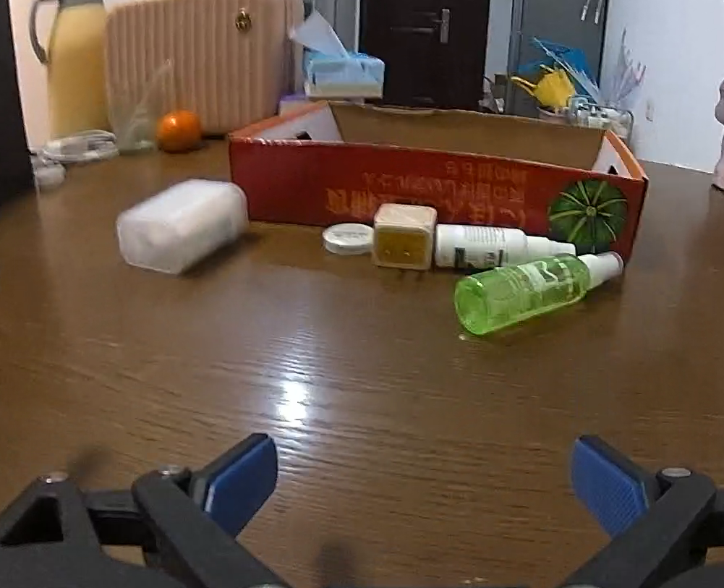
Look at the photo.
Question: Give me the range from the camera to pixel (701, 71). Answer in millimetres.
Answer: About 1229 mm.

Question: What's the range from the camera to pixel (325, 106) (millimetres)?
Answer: About 585 mm.

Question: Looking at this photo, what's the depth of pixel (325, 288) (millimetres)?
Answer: About 334 mm.

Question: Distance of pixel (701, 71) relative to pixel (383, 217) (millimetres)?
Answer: About 1422 mm.

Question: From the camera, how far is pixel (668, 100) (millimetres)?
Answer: About 1518 mm.

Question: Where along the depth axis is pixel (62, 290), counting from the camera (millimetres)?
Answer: About 337 mm.

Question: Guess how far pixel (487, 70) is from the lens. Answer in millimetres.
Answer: About 4413 mm.

